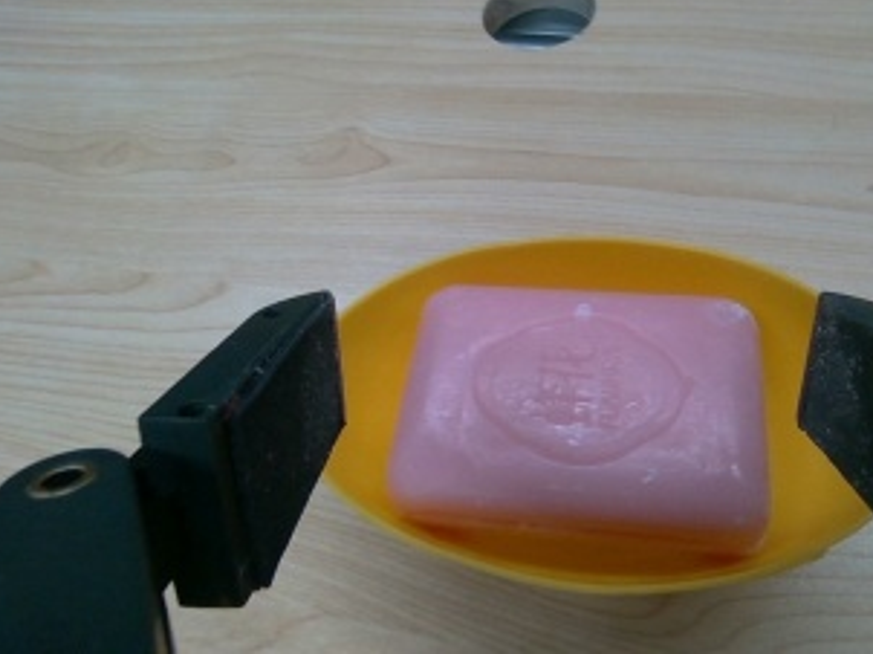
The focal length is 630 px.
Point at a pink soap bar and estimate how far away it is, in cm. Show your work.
Location: (582, 421)
Edge pixels: (406, 395), (763, 430)
Size in pixels = √((763 - 406)² + (430 - 395)²) = 359 px
Real size ≈ 7.4 cm
Distance from the camera = focal length × real size / size in pixels = 630 × 7.4 / 359 = 13.0 cm
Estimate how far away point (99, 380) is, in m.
0.21
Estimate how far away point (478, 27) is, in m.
0.27
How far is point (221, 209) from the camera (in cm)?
24.3
